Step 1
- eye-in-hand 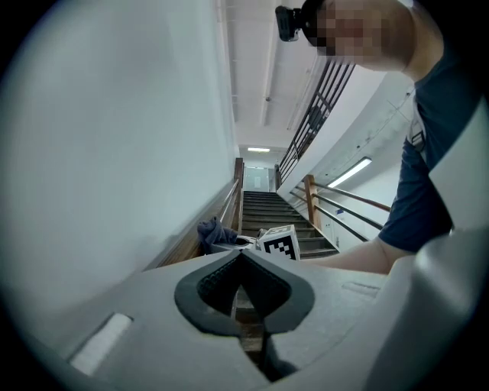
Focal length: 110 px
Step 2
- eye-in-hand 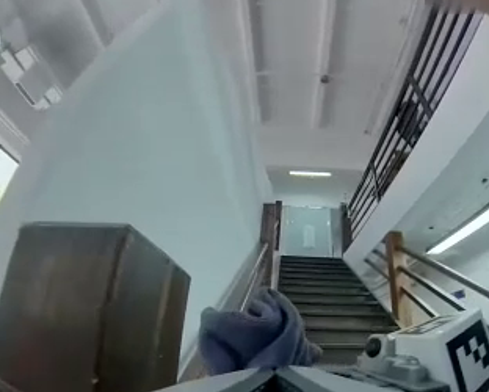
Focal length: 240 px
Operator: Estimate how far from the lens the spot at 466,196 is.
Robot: Roughly 1.72 metres
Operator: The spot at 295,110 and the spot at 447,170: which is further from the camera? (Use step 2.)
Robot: The spot at 295,110
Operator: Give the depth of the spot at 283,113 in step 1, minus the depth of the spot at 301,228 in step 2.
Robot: -1.97 metres
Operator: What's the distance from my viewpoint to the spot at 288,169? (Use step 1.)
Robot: Roughly 3.30 metres
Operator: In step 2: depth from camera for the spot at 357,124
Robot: Roughly 5.24 metres
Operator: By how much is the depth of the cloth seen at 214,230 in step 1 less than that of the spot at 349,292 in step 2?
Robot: 2.22 metres
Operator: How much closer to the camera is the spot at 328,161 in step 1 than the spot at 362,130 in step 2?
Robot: 3.74 metres
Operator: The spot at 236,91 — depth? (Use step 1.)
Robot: Roughly 3.43 metres
